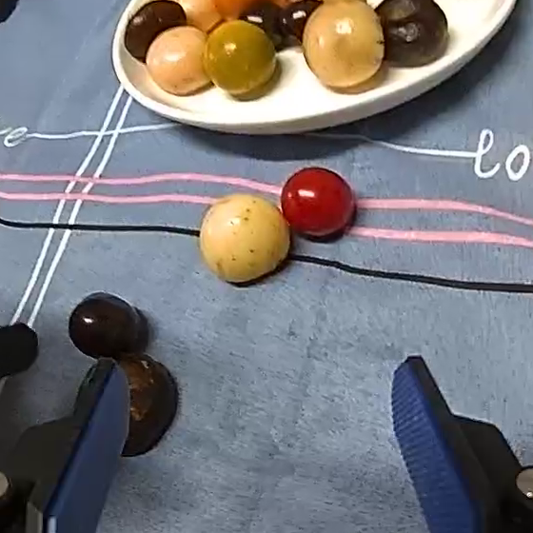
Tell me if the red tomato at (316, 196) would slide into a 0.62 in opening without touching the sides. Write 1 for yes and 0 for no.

0

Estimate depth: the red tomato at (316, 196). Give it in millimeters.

245 mm.

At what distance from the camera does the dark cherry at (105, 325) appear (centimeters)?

24.0 cm.

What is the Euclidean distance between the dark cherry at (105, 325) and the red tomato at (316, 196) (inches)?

4.1 in.

